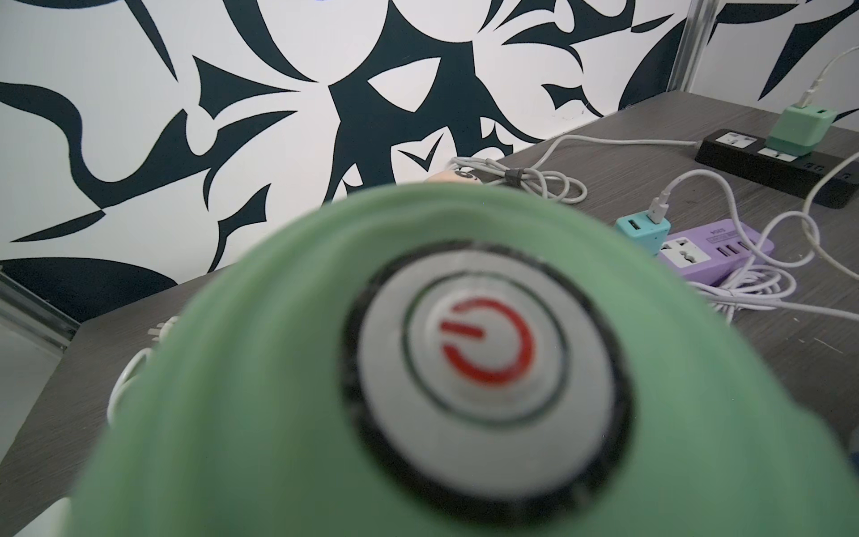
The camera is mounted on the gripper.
Prompt: In a swap of the mint green grinder and the purple power strip at [702, 252], is the purple power strip at [702, 252]'s trip across the image toward the right or left?
Response: left

Prompt: Suppose the purple power strip at [702, 252] is pushed on its right side, camera view. Does it slide toward the mint green grinder?
Response: yes

Prompt: Would pulling the black power strip at [735, 151] to the right bring it closer to the centre of the photo?
Response: no

Prompt: If the black power strip at [735, 151] slid sideways at a constant speed, which way, right or left, would get it out of the photo later?
Response: left

Prompt: If the mint green grinder and the black power strip at [735, 151] were towed in a line straight toward the camera, would the mint green grinder be in front?
Response: yes

Prompt: Sorting objects by depth in ascending order, with depth measured from the camera, which comes last, the black power strip at [735, 151] or the mint green grinder?
Response: the black power strip

